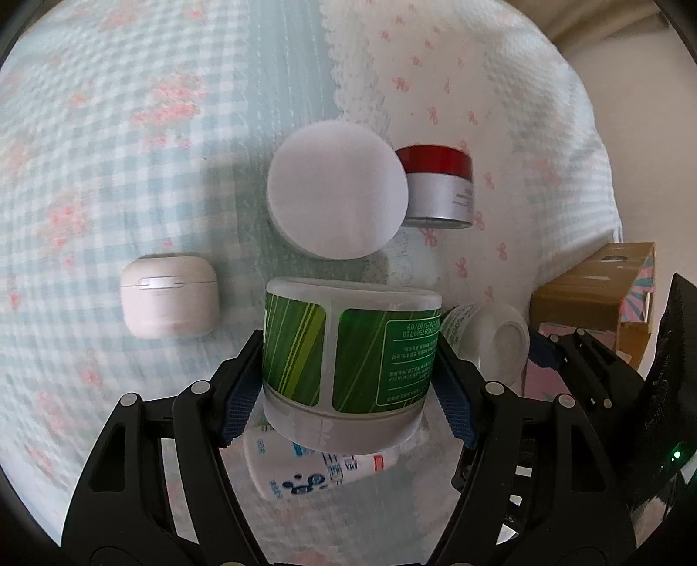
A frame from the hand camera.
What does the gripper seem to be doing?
Picking up or placing a container.
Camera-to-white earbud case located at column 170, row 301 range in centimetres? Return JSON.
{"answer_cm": 10.8}
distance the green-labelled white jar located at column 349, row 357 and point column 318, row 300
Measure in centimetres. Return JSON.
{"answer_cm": 1.9}
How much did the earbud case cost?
Can't tell from the photo.
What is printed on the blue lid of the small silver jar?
Its lid is red, not blue.
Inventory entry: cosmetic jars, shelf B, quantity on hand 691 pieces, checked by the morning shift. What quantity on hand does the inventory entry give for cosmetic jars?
The entry gives 691 pieces on hand.
